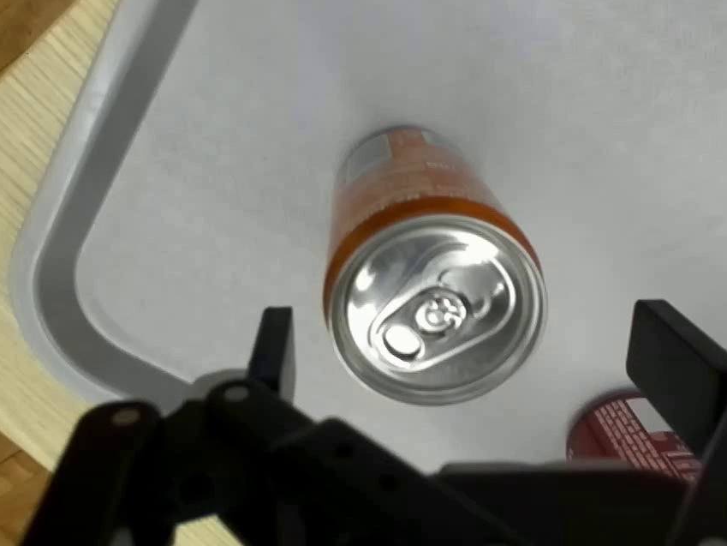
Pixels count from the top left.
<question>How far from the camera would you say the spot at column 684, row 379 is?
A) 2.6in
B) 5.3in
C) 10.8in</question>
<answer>B</answer>
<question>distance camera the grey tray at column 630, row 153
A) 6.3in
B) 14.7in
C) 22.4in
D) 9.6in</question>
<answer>D</answer>
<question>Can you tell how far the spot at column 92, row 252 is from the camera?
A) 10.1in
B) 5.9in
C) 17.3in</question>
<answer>A</answer>
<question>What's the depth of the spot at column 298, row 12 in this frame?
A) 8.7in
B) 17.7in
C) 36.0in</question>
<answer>A</answer>
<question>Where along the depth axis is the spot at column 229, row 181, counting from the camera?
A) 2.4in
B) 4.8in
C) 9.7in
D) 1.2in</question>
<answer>C</answer>
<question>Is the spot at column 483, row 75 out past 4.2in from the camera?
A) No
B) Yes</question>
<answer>B</answer>
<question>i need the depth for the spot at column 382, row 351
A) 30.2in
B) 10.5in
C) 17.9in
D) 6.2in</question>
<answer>D</answer>
